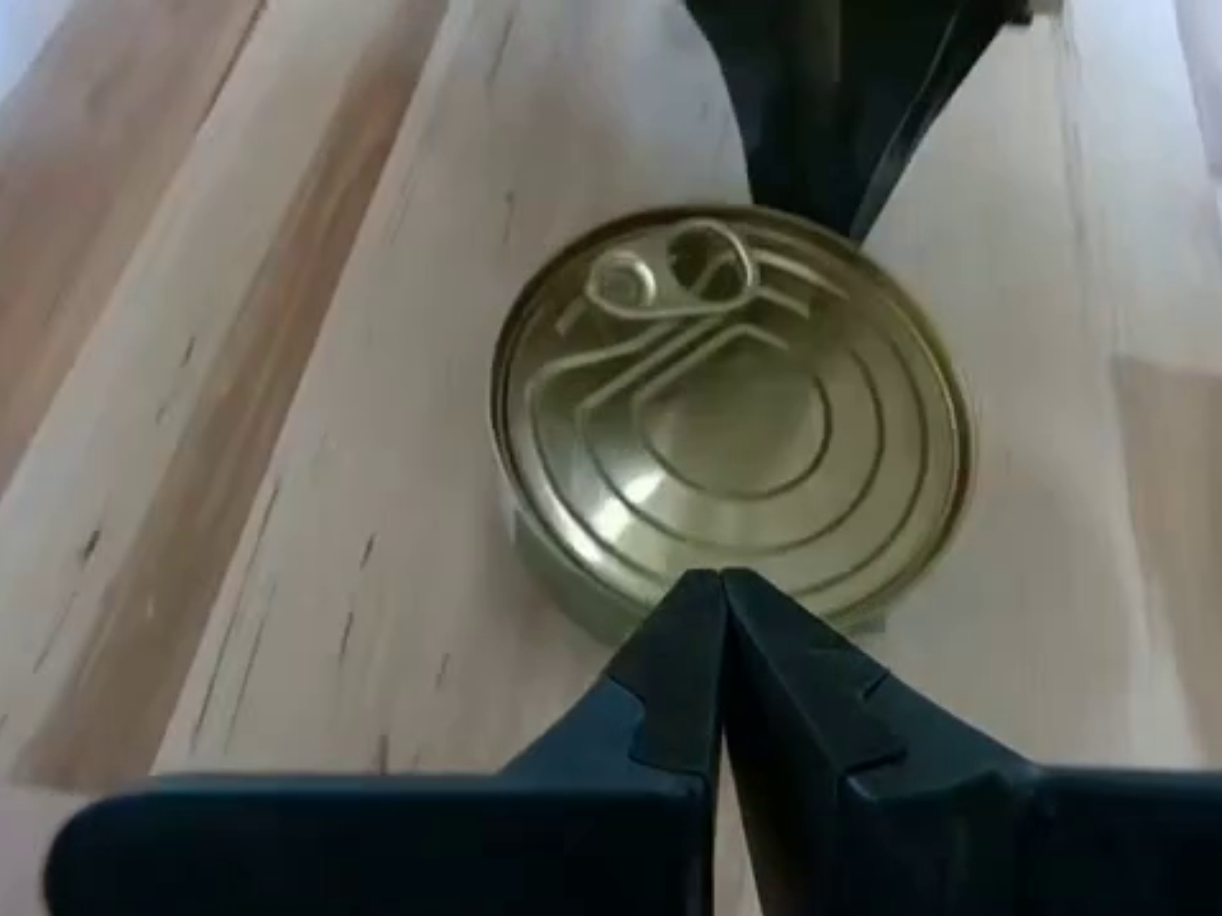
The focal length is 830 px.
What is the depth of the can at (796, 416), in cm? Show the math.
Actual span ≈ 8.5 cm
Endpoints: (494, 429), (968, 409)
Span in the image = sqrt((968 - 494)^2 + (429 - 409)^2) = 474 px
Depth = focal length * actual span / span in the image = 830 * 8.5 / 474 = 14.9 cm
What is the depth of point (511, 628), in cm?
15.4
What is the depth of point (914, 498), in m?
0.143
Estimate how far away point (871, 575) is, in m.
0.137
